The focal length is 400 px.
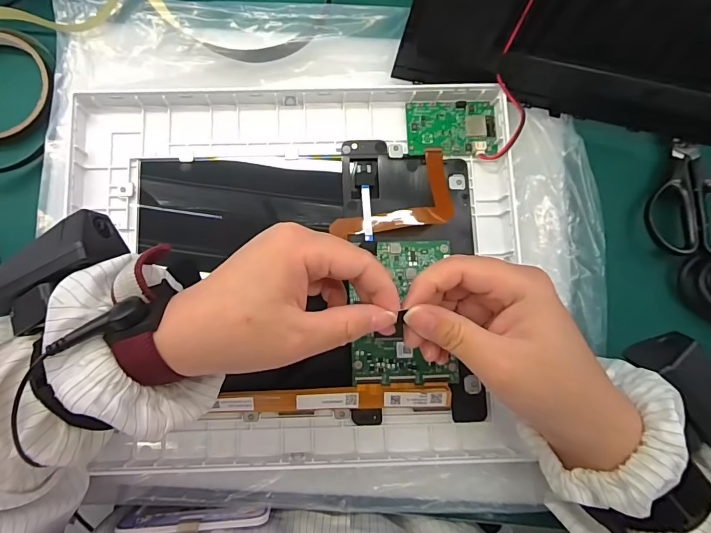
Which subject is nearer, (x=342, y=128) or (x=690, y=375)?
(x=690, y=375)

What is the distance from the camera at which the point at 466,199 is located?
0.958 ft

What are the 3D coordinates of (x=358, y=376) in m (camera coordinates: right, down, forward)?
(0.001, 0.072, 0.262)

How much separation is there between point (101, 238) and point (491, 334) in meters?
0.191

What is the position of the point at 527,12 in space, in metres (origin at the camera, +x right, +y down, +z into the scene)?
(0.102, -0.153, 0.252)

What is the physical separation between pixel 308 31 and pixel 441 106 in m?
0.111

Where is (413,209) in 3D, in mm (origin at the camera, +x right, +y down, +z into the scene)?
(39, -39, 279)

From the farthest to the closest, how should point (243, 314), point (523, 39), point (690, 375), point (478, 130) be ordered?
point (478, 130) → point (523, 39) → point (690, 375) → point (243, 314)

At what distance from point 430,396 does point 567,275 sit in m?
0.132

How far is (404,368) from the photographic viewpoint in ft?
0.873

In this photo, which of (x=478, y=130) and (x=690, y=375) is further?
(x=478, y=130)

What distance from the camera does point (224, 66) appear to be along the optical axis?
0.290 m

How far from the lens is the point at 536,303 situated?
7.45 inches

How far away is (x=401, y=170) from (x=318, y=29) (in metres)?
0.118

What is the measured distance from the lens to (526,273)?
19.1 cm

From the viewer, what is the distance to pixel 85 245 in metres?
0.170

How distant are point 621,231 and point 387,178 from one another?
7.40 inches

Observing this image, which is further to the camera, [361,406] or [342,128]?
[342,128]

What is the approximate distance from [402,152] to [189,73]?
167mm

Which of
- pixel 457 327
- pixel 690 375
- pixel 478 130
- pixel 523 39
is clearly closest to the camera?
pixel 457 327

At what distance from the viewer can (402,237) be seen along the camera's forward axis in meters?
0.279

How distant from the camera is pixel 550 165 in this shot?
308mm

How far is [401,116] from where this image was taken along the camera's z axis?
0.978ft
